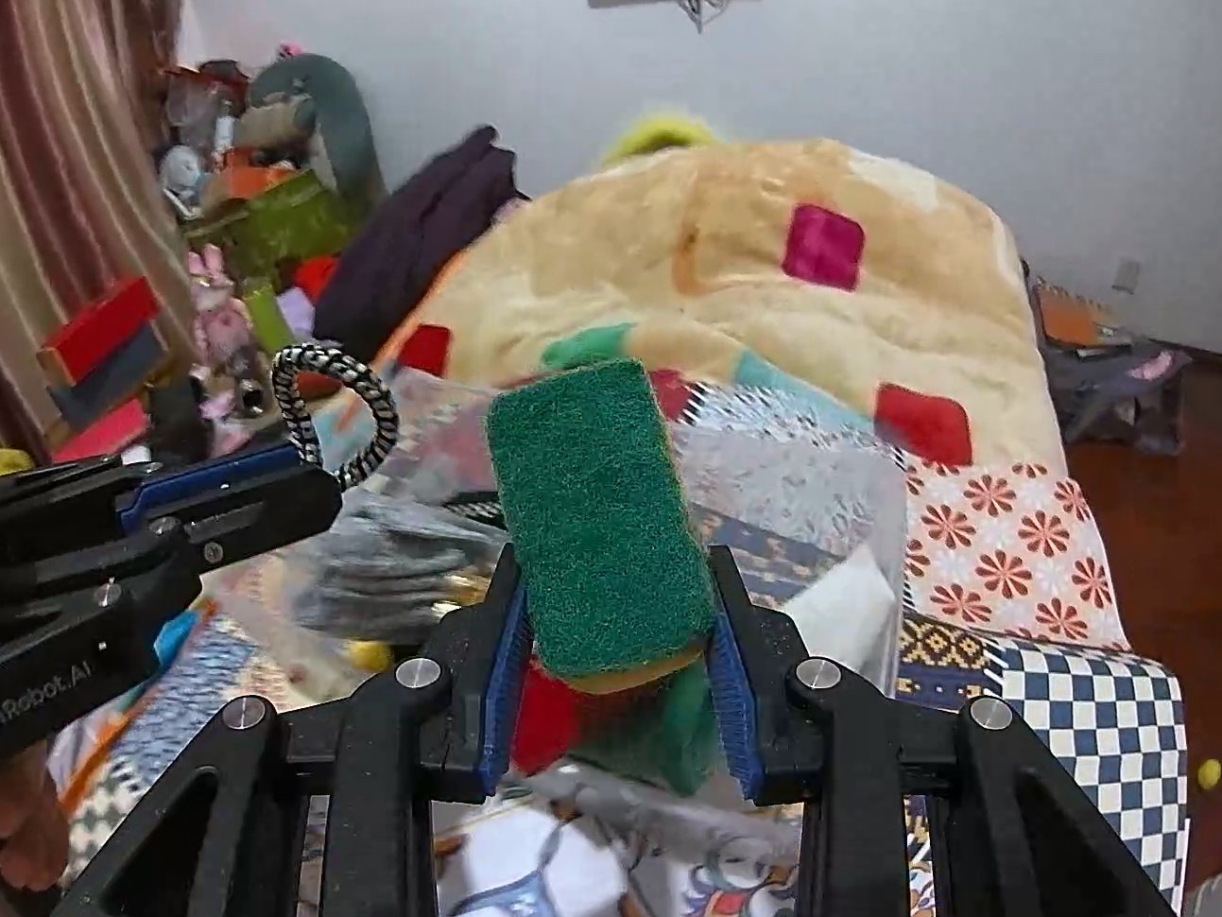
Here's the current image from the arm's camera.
(1) Tell me the width of the sponge at (593, 502) in the real world. No need to be exact.
Solution: 3 cm
